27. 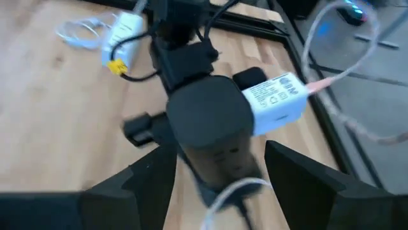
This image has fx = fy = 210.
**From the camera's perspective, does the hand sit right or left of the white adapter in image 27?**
left

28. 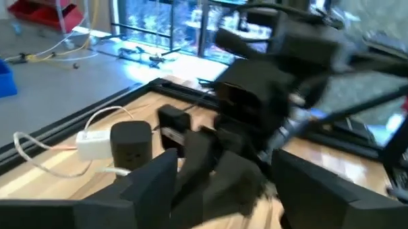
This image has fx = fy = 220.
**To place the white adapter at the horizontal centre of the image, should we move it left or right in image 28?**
right

